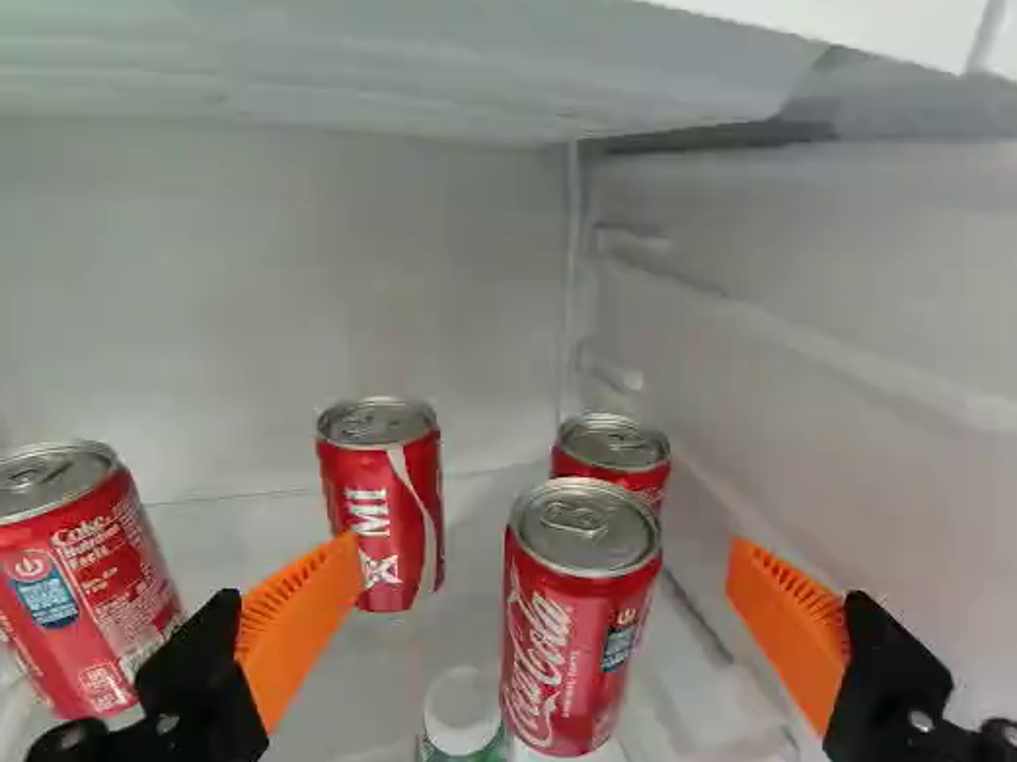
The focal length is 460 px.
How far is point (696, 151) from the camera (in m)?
0.22
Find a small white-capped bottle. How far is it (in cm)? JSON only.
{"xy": [466, 745], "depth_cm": 23.2}
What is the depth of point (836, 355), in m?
0.16
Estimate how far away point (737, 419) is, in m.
0.21
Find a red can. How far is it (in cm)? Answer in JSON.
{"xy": [583, 620], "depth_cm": 15.1}
